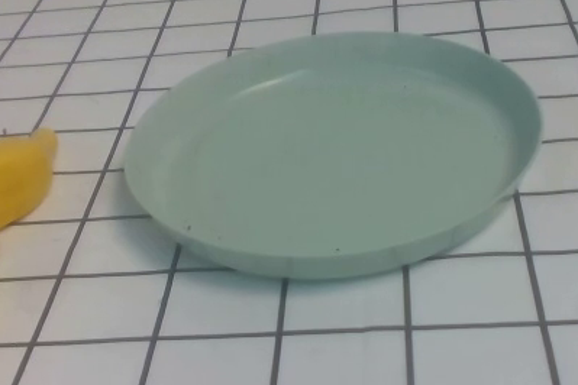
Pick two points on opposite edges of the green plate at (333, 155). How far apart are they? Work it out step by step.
Actual size ≈ 18.8 cm
Edge pixels: (126, 173), (539, 139)
Size in pixels = sqrt((539 - 126)^2 + (173 - 139)^2) = 414 px
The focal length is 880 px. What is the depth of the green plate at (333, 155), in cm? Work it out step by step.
Depth = focal length * actual size / size in pixels = 880 * 18.8 / 414 = 40.0 cm
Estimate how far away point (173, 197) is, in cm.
40.7
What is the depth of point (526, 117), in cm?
41.3
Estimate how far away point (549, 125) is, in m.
0.44
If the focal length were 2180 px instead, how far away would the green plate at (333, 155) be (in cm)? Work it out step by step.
Depth = focal length * actual size / size in pixels = 2180 * 18.8 / 414 = 99.0 cm
